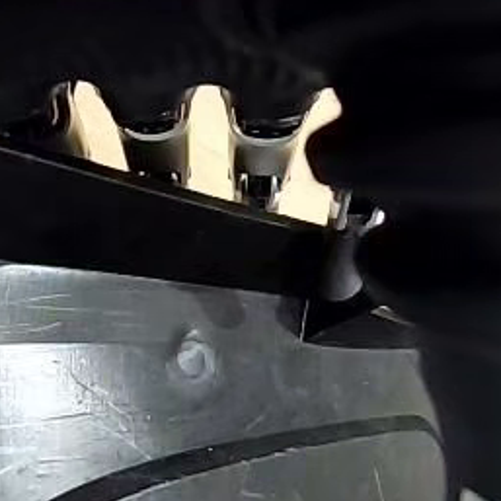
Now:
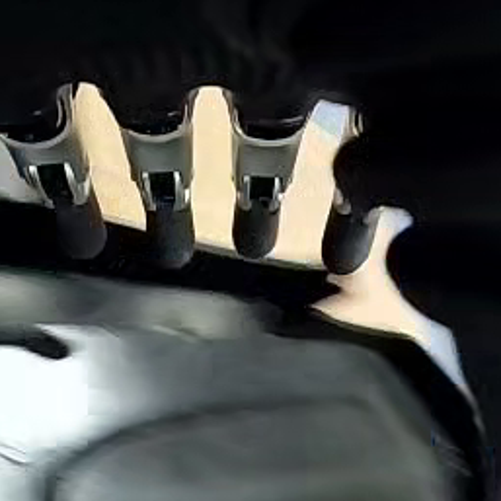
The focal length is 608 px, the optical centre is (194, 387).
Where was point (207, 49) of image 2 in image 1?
on the gripper
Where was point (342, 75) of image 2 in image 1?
on the gripper
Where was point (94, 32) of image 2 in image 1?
on the gripper
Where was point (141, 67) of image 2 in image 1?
on the gripper
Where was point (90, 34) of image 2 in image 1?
on the gripper
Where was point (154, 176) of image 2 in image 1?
on the gripper
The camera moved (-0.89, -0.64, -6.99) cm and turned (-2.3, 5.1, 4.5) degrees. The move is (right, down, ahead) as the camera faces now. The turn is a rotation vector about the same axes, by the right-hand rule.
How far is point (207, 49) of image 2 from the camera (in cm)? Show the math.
Match in image 1: it moves with the camera, so can't triangulate
Estimated depth ≈ 7.3 cm
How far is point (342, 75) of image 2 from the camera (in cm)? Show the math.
Match in image 1: it moves with the camera, so can't triangulate
Estimated depth ≈ 6.0 cm
